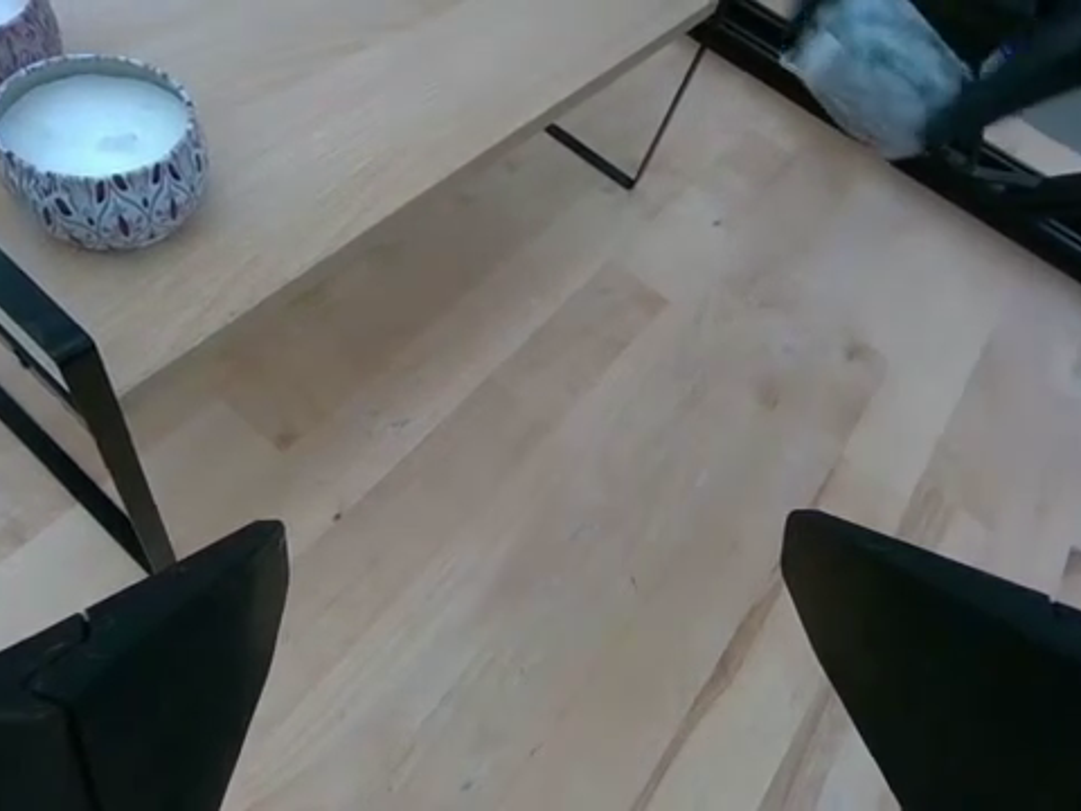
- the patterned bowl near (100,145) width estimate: 6.0 cm
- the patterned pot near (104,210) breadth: 6.0 cm
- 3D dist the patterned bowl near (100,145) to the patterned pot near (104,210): 2.5 cm
